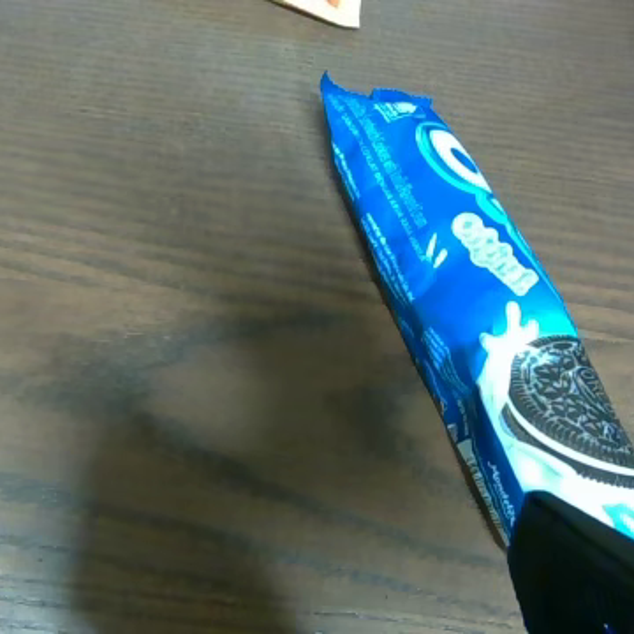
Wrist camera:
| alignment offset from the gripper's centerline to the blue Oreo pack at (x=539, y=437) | right 0.082 metres and down 0.026 metres |
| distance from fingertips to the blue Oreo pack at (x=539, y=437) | 0.102 metres |
